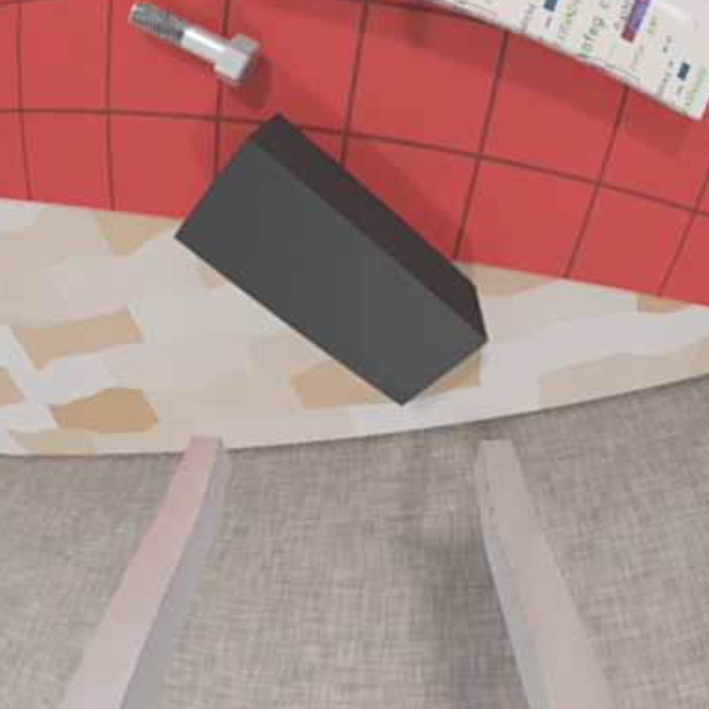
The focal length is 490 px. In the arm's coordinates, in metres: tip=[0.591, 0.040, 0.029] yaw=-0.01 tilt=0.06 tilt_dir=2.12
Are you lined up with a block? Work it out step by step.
Block: pixel (335, 263)
Where the gripper would land: (371, 273)
Gap right in the picture: about -0.014 m
Gap up in the picture: about 0.004 m
Picture right, in the arm's axes = (cos(yaw), sin(yaw)) = (cos(-0.01), sin(-0.01)) = (1.000, -0.010)
Picture up, in the arm's axes = (-sin(yaw), cos(yaw)) = (0.010, 1.000)
Move = gap right * picture right + gap up * picture up = -0.014 * (1.000, -0.010) + 0.004 * (0.010, 1.000) = (-0.014, 0.004) m
Target = tip + move = (0.591, 0.040) + (-0.014, 0.004) = (0.577, 0.044) m
Length of the move = sqrt((-0.014)^2 + 0.004^2) = 0.015 m
Lined up (within 0.02 m)? 0.015 < 0.02, so yes
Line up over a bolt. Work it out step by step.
Bolt: pixel (200, 41)
Where the gripper would land: (371, 273)
Gap right in the picture: about -0.071 m
Gap up in the picture: about 0.090 m
Picture right, in the arm's axes = (cos(yaw), sin(yaw)) = (cos(-0.01), sin(-0.01)) = (1.000, -0.010)
Picture up, in the arm's axes = (-sin(yaw), cos(yaw)) = (0.010, 1.000)
Move = gap right * picture right + gap up * picture up = -0.071 * (1.000, -0.010) + 0.090 * (0.010, 1.000) = (-0.070, 0.091) m
Target = tip + move = (0.591, 0.040) + (-0.070, 0.091) = (0.521, 0.131) m
Length of the move = sqrt((-0.070)^2 + 0.091^2) = 0.115 m
Lined up to begin with (within 0.02 m)? 0.115 >= 0.02, so no
